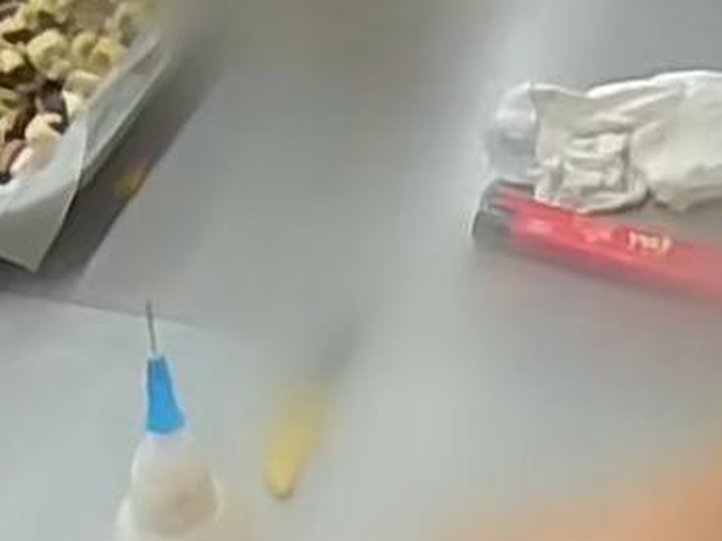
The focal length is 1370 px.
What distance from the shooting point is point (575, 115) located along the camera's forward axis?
443 mm

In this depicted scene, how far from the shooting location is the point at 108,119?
431 mm

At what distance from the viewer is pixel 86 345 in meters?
0.383

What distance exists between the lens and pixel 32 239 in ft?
1.284

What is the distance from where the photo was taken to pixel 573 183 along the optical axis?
430 millimetres

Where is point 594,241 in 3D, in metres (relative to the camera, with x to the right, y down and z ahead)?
(0.069, -0.009, 0.408)

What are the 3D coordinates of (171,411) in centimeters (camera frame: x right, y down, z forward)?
(-3.6, 2.7, 26.1)

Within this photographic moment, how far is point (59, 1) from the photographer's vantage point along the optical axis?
18.87 inches

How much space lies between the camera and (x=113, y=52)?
46.5 centimetres

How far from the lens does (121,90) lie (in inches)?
17.36

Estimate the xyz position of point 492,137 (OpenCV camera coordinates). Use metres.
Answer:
(0.042, -0.043, 0.441)

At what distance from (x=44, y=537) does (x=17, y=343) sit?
0.232ft

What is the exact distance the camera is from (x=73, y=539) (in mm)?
336
